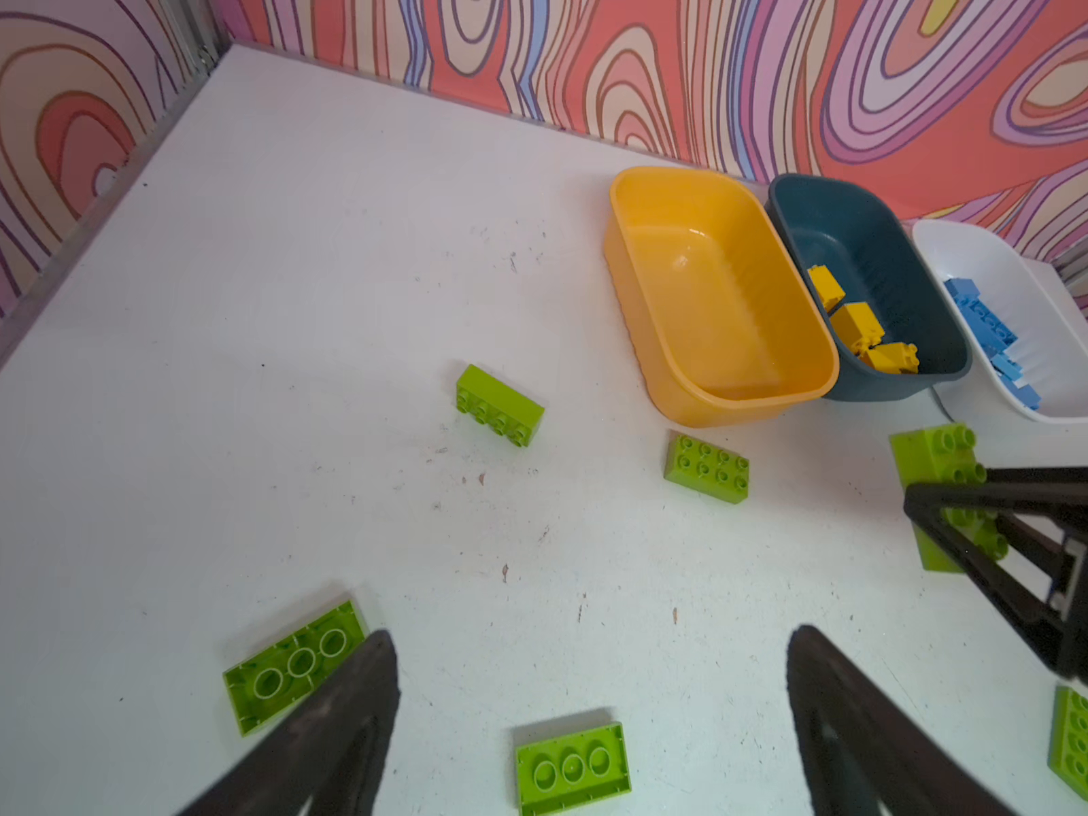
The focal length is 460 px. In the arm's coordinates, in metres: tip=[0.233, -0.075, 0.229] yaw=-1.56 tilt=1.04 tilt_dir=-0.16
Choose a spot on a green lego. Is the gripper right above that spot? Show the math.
Green lego: at (570, 769)
Where the gripper would land: (483, 688)
Offset right in the image ≈ 0.053 m
Offset up in the image ≈ -0.038 m
Image right, in the arm's axes = (cos(yaw), sin(yaw)) = (cos(-1.56), sin(-1.56)) = (0.011, -1.000)
Image up, in the arm's axes = (-sin(yaw), cos(yaw)) = (1.000, 0.011)
Move = offset right × image right + offset up × image up = 0.053 × (0.011, -1.000) + (-0.038) × (1.000, 0.011) = (-0.037, -0.053) m
New position = tip + move = (0.233, -0.075) + (-0.037, -0.053) = (0.196, -0.128) m
Distance to move = √((-0.037)² + (-0.053)²) = 0.065 m
Lined up (within 0.02 m)? 0.065 ≥ 0.02, so no
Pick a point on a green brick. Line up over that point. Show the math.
Green brick: at (489, 400)
Where the gripper would land: (483, 688)
Offset right in the image ≈ -0.017 m
Offset up in the image ≈ 0.165 m
Image right, in the arm's axes = (cos(yaw), sin(yaw)) = (cos(-1.56), sin(-1.56)) = (0.011, -1.000)
Image up, in the arm's axes = (-sin(yaw), cos(yaw)) = (1.000, 0.011)
Move = offset right × image right + offset up × image up = -0.017 × (0.011, -1.000) + 0.165 × (1.000, 0.011) = (0.165, 0.019) m
New position = tip + move = (0.233, -0.075) + (0.165, 0.019) = (0.398, -0.056) m
Distance to move = √(0.165² + 0.019²) = 0.166 m
Lined up before the move (within 0.02 m)? 0.166 ≥ 0.02, so no
